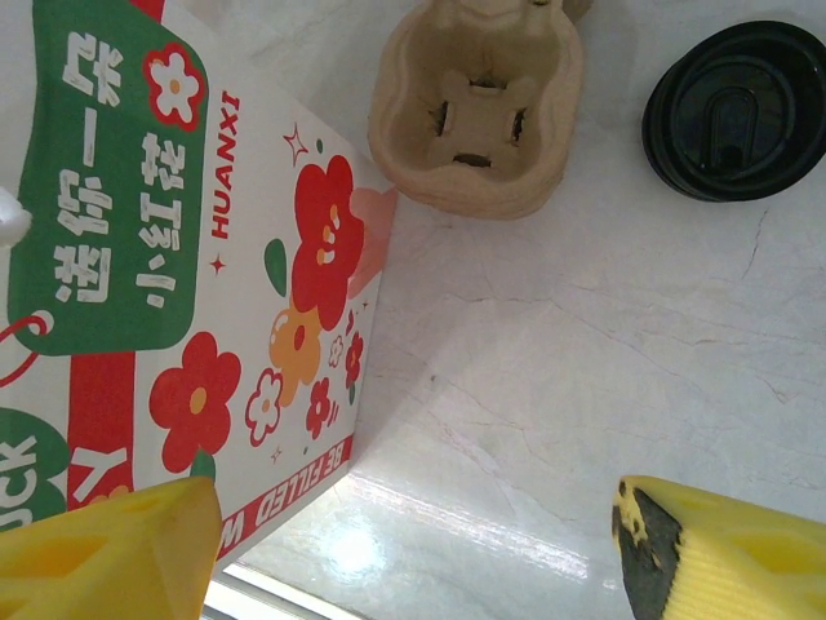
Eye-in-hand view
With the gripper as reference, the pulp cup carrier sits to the right.
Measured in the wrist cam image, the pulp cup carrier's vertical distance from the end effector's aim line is 4.7 cm up.
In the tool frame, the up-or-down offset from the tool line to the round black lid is 4.9 cm up.
